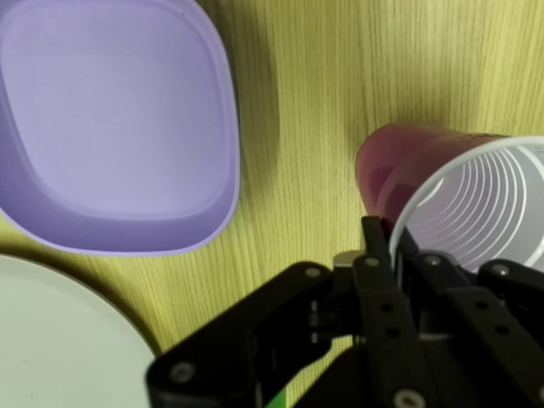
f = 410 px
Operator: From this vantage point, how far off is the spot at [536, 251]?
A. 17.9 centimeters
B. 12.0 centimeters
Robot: A. 17.9 centimeters
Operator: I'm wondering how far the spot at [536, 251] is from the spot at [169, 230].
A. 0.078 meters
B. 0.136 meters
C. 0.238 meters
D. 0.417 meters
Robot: C. 0.238 meters
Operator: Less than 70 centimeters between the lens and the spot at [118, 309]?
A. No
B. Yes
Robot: B. Yes
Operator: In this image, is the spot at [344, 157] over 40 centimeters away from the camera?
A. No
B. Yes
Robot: A. No
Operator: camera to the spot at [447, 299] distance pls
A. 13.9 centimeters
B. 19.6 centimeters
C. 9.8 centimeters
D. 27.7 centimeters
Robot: C. 9.8 centimeters
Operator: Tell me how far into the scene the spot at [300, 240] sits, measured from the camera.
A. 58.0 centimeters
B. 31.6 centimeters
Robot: B. 31.6 centimeters
